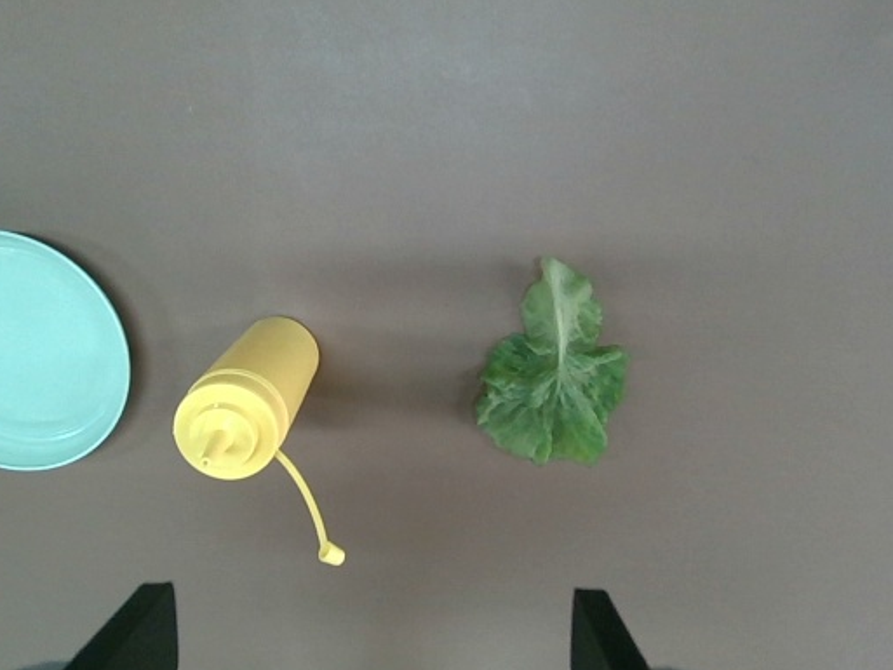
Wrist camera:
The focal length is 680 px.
[request] If we cropped this photo down to only its left half, would the yellow squeeze bottle located at (234, 420) still be in it?
[reply] yes
[request] Would the yellow squeeze bottle located at (234, 420) appear on the right or left if this photo were shown unmirrored?
[reply] left
